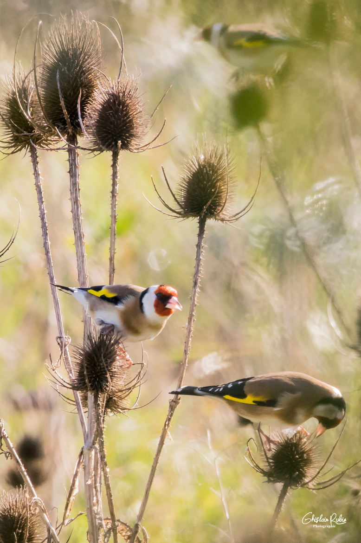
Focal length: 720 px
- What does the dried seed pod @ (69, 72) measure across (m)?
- 0.040 m.
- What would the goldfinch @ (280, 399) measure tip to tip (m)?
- 0.116 m.
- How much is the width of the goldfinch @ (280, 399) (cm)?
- 3.5 cm.
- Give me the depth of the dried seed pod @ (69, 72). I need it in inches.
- 18.7 in.
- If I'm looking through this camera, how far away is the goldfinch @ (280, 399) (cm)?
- 46.9 cm.
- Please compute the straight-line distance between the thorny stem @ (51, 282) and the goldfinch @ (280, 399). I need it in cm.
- 16.7 cm.
